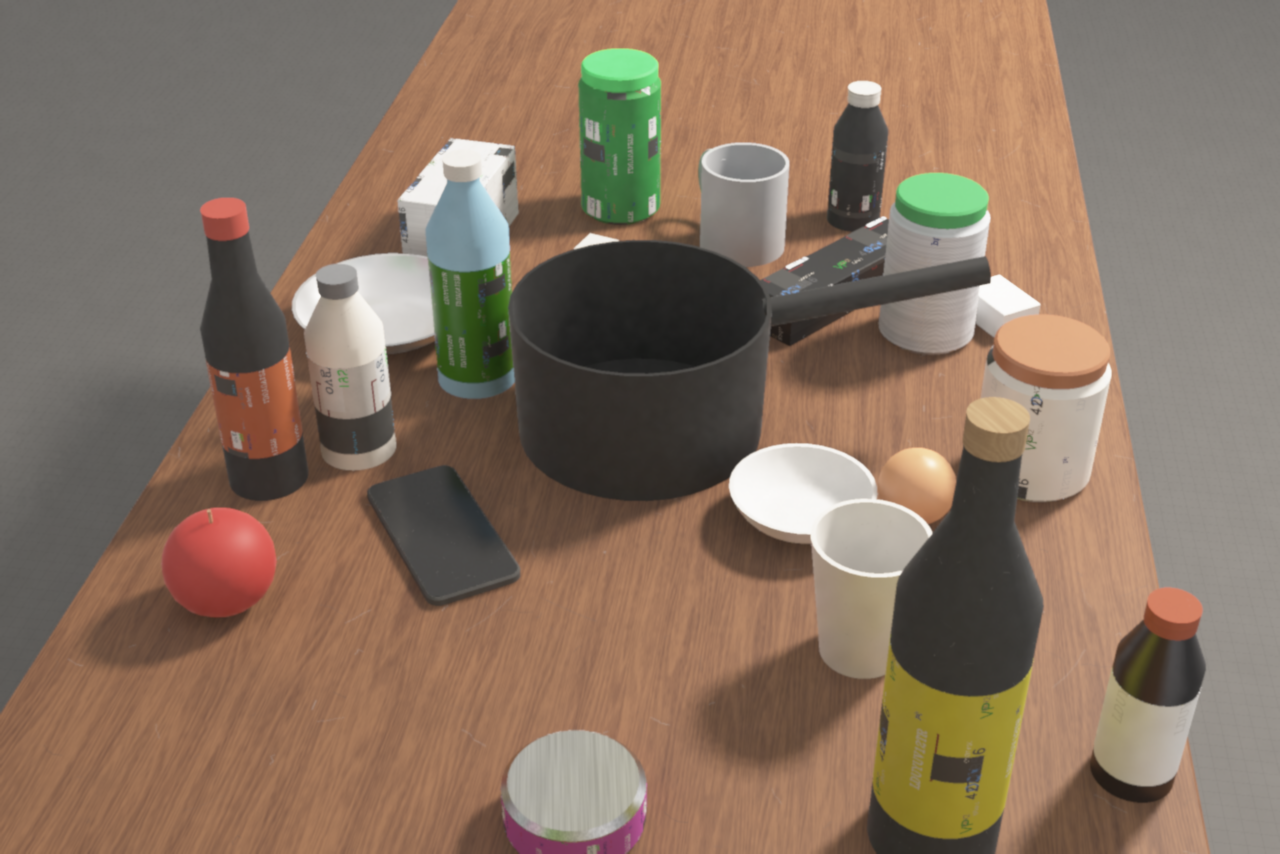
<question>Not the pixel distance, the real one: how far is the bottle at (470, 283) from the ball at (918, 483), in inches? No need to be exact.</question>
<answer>15 in.</answer>
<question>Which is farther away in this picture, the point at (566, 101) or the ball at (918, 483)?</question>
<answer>The point at (566, 101).</answer>
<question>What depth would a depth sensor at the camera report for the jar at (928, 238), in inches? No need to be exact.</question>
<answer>51 in.</answer>
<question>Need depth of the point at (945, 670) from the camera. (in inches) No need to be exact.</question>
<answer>32 in.</answer>
